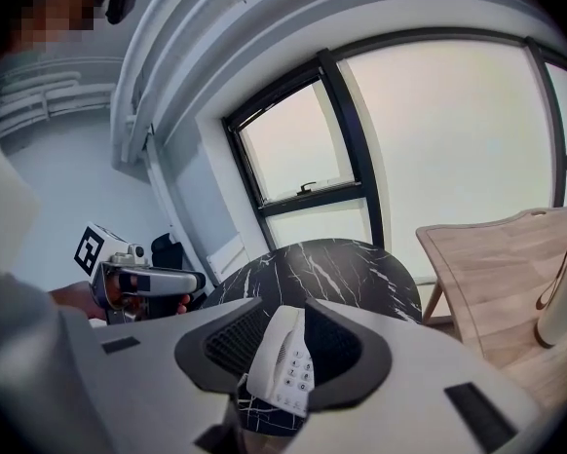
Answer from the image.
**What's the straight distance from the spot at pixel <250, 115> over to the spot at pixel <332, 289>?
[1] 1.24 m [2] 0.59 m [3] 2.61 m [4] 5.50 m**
[1] 1.24 m

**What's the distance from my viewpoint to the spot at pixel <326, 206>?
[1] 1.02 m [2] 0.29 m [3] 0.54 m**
[1] 1.02 m

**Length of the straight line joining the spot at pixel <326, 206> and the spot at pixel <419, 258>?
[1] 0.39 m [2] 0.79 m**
[2] 0.79 m

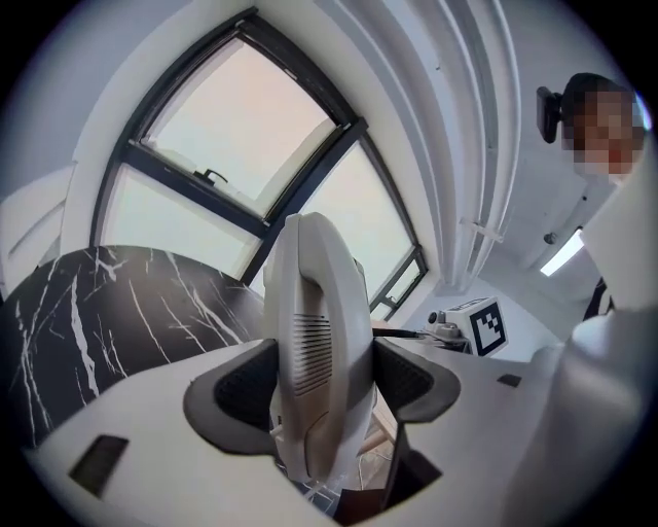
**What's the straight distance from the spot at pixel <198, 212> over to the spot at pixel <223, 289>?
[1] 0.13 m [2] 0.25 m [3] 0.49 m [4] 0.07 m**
[3] 0.49 m

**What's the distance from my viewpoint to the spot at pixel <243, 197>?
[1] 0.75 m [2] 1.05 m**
[1] 0.75 m

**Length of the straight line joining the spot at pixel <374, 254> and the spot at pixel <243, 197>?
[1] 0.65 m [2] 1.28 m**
[2] 1.28 m

